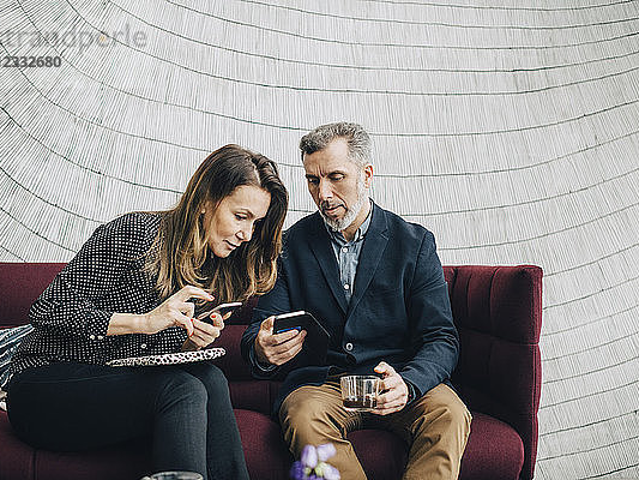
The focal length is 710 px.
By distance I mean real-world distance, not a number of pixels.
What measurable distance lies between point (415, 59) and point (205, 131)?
941 millimetres

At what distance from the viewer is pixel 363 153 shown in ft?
7.46

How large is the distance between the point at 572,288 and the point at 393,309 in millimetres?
1116

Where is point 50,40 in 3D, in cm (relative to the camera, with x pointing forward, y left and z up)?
(276, 104, 77)

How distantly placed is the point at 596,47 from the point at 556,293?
3.59 feet

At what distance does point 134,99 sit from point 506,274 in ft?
5.21

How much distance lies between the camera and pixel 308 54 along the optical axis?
2.92m

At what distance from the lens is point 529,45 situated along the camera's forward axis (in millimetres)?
3070

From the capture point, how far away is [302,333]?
203cm

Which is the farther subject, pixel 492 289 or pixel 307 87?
pixel 307 87

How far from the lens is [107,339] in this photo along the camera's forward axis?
181 centimetres

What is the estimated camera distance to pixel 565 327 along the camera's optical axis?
291 centimetres

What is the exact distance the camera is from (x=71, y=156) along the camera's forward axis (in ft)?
8.90

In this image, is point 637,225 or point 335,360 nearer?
point 335,360

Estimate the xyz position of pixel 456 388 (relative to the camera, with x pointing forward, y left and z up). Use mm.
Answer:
(2153, -416, -451)

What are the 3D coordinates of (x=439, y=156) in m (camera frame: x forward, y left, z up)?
(2.96, -0.50, 0.35)

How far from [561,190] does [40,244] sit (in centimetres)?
211

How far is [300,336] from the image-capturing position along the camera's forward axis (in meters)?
2.01

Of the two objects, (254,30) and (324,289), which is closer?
(324,289)

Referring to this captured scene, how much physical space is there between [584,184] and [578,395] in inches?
34.7

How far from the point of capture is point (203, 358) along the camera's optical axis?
176cm
